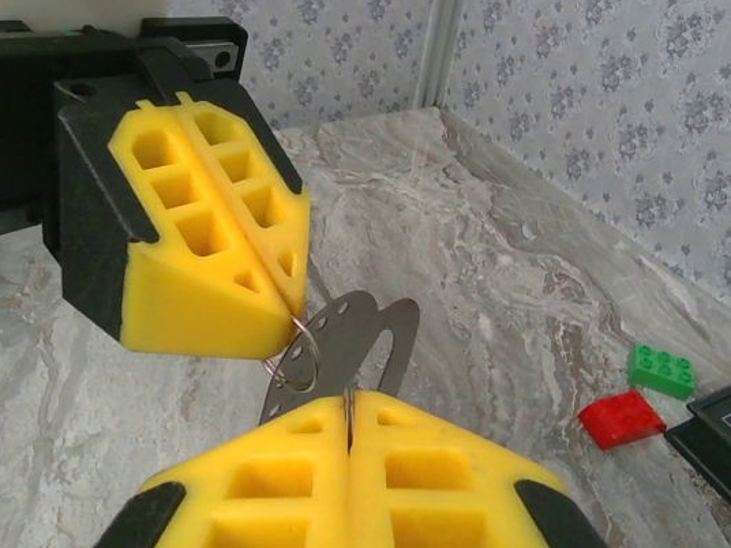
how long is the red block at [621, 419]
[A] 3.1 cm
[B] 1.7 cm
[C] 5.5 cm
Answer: [C] 5.5 cm
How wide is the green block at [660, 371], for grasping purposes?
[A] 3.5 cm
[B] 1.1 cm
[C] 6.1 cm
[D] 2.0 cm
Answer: [A] 3.5 cm
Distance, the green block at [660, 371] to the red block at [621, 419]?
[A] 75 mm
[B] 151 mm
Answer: [A] 75 mm
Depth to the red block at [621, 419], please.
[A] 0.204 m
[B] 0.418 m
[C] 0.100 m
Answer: [B] 0.418 m
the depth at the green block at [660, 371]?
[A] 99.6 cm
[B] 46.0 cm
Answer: [B] 46.0 cm
